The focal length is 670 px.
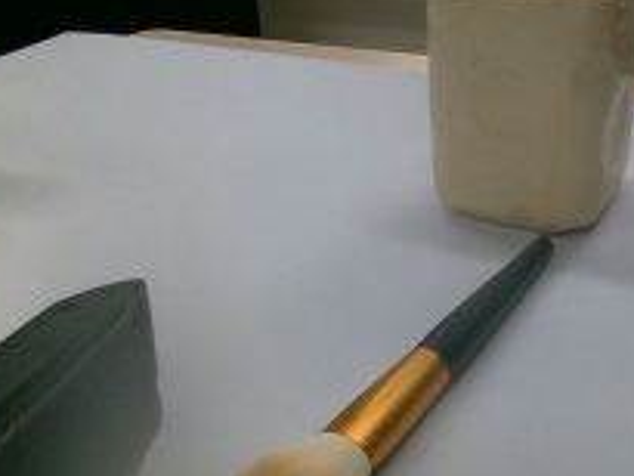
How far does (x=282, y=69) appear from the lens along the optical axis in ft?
1.79

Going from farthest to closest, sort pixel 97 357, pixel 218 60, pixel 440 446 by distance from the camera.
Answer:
1. pixel 218 60
2. pixel 440 446
3. pixel 97 357

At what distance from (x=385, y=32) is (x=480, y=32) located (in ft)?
4.99

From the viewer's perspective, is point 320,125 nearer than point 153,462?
No

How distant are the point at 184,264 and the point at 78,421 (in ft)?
0.80

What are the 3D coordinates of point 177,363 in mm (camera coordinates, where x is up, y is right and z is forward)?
(-47, -50, 257)

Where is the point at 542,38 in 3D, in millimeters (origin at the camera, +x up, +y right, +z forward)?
(77, 87, 250)

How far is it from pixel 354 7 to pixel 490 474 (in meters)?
1.67

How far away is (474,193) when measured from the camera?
1.002ft

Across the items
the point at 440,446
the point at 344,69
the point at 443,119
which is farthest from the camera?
the point at 344,69

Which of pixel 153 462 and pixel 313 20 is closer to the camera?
pixel 153 462

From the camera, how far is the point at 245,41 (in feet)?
2.31

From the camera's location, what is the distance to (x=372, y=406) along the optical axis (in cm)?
20.3

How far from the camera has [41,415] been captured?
0.224 feet

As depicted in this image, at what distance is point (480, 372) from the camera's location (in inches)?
9.00

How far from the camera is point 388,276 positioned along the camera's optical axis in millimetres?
285

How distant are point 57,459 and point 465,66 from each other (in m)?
0.24

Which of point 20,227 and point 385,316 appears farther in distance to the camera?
point 20,227

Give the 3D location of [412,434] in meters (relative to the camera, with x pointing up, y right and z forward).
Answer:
(-0.063, 0.031, 0.210)

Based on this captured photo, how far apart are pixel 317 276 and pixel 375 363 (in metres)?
0.06

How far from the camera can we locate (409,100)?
0.46m

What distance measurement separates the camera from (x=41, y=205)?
38.6 centimetres

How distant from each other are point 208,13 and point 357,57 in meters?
0.84
